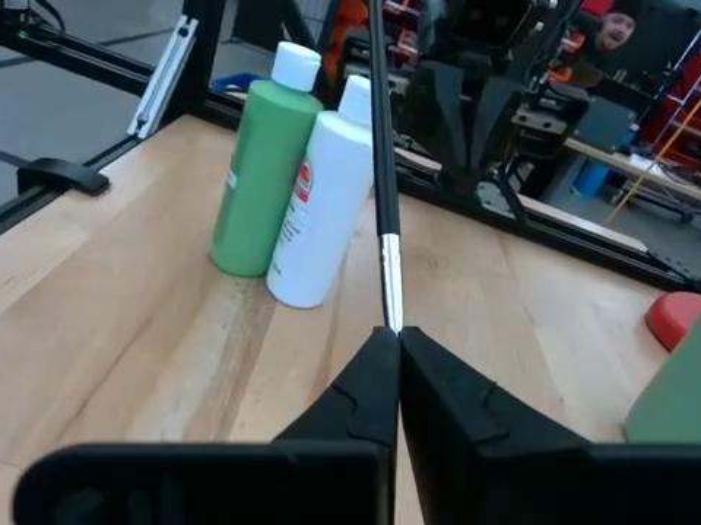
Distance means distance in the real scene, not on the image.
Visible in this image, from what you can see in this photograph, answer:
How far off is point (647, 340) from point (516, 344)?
0.200 metres

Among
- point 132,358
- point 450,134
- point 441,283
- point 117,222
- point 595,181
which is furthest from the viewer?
point 595,181

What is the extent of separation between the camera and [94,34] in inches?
108.84

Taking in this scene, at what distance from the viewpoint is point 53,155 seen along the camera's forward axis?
75.96 inches

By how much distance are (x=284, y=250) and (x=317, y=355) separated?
0.250ft

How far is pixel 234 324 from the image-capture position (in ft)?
1.026

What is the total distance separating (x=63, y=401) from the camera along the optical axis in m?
0.228

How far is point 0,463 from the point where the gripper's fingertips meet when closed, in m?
0.192

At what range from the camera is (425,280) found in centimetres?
44.8

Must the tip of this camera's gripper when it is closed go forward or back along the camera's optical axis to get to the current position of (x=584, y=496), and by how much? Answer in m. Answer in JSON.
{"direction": "back", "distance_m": 0.074}

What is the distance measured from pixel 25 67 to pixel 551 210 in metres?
2.917

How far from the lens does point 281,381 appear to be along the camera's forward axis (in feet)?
0.942

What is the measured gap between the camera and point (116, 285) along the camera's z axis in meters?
0.303

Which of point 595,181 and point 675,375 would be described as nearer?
point 675,375

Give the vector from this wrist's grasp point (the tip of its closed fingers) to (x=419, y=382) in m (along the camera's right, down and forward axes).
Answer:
(0.002, 0.002, -0.028)

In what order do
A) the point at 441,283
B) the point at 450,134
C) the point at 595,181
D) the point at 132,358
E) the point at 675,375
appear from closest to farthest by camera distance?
the point at 132,358 → the point at 450,134 → the point at 675,375 → the point at 441,283 → the point at 595,181

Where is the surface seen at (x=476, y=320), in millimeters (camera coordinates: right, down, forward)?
(112, 51, 420)

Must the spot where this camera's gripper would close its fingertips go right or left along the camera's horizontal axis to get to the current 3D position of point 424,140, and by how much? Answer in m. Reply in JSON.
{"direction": "right", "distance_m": 0.039}

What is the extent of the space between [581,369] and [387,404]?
0.403 meters

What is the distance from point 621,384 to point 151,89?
541mm

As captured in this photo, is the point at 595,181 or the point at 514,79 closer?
the point at 514,79

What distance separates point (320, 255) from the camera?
12.74 inches

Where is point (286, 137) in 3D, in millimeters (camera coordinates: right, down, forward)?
(-41, -79, 301)

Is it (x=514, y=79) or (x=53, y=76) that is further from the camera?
(x=53, y=76)

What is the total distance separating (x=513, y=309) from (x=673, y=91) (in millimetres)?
4187

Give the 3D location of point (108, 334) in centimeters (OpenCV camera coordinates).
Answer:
(-13.9, 4.2, 26.9)

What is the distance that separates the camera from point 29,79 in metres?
2.438
